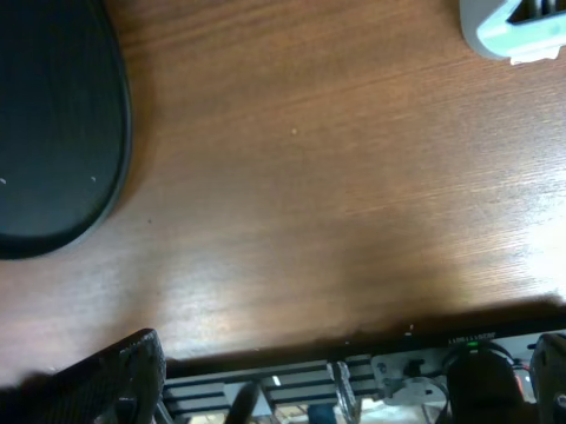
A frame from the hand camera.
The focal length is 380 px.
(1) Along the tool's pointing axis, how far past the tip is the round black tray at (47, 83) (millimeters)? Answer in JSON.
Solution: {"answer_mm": 286}
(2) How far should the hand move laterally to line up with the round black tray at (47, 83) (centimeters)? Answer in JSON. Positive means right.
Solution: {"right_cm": -26.9}
